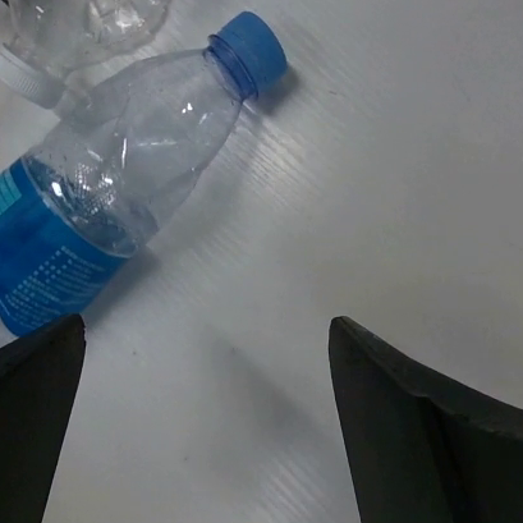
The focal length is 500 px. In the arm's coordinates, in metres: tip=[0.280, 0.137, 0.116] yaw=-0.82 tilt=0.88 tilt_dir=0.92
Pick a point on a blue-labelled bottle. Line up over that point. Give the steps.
Blue-labelled bottle: at (23, 256)
Going straight down, the gripper lands at: (253, 299)
Gap right in the picture ~ -0.087 m
Gap up in the picture ~ 0.021 m
Picture right, in the arm's axes = (cos(yaw), sin(yaw)) = (cos(-0.82), sin(-0.82)) = (0.682, -0.731)
Picture up, in the arm's axes = (-sin(yaw), cos(yaw)) = (0.731, 0.682)
Move = gap right * picture right + gap up * picture up = -0.087 * (0.682, -0.731) + 0.021 * (0.731, 0.682) = (-0.044, 0.078) m
Target = tip + move = (0.280, 0.137) + (-0.044, 0.078) = (0.236, 0.215) m
Length of the move = sqrt((-0.044)**2 + 0.078**2) = 0.090 m
Lined up before the move (within 0.02 m)? 0.090 >= 0.02, so no
